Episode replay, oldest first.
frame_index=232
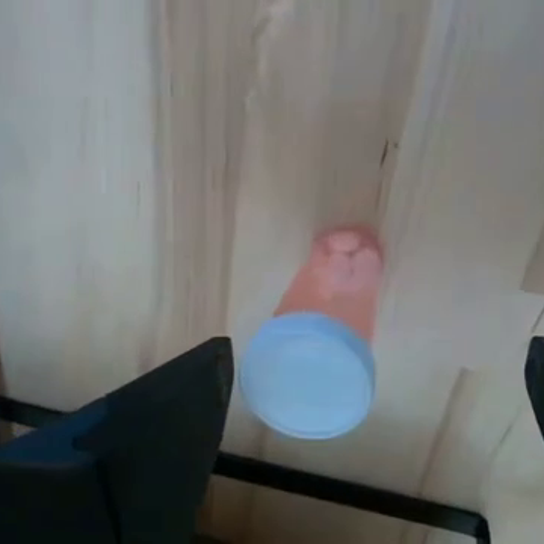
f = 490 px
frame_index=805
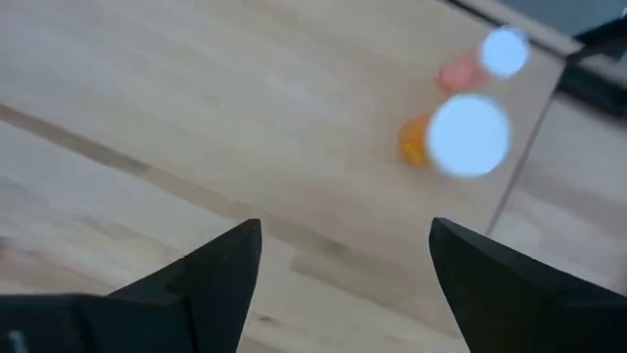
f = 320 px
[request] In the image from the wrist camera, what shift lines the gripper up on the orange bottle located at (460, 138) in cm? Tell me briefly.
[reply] Correction is 7.4cm right and 1.4cm up.
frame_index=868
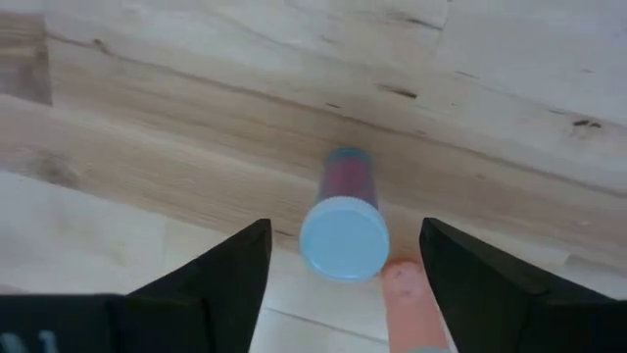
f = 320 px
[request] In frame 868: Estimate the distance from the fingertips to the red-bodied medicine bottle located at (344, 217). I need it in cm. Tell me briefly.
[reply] 1.4cm.
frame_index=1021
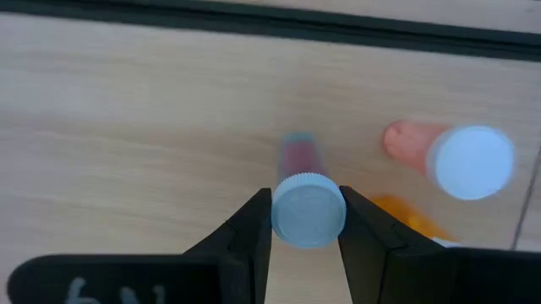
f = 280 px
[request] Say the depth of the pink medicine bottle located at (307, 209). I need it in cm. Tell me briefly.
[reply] I'd say 8.6cm.
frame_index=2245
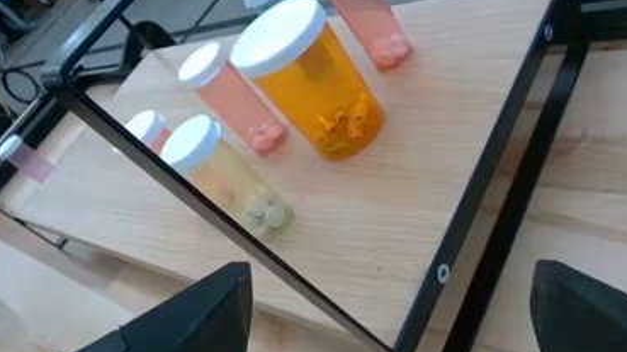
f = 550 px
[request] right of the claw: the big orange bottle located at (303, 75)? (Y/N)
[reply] N
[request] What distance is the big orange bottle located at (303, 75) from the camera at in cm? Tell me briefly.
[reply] I'd estimate 22.8cm.
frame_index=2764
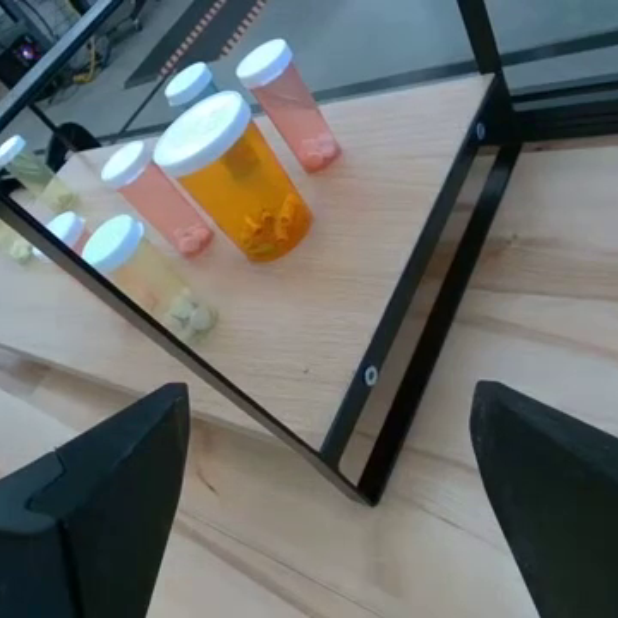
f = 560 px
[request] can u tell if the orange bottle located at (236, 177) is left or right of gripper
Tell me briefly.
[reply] Pretty sure it's left.
